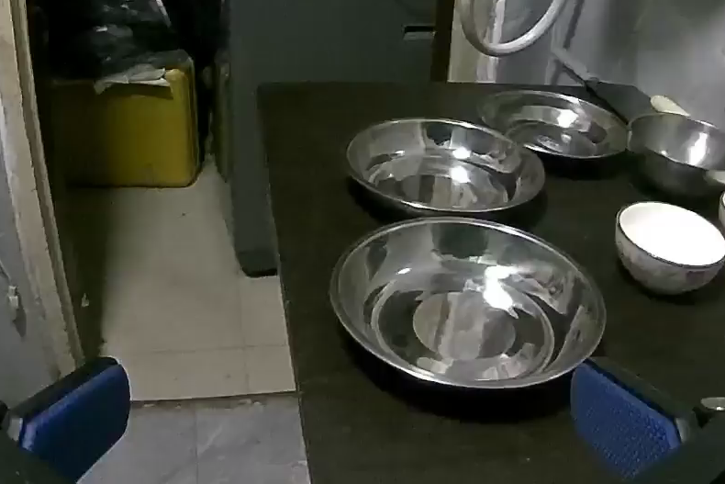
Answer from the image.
Which vertical edge of the picture, right or left, is nearest to the white bowl at [671, 247]? Answer: Right
To move the white bowl at [671, 247] off the picture by the shortest route, should it be slid right or left? Answer: Right
If the steel bowl at [472, 305] and the white bowl at [671, 247] were each packed in a box cut exactly to size, which box would the steel bowl at [472, 305] go into, the smaller box or the bigger box? Answer: The bigger box
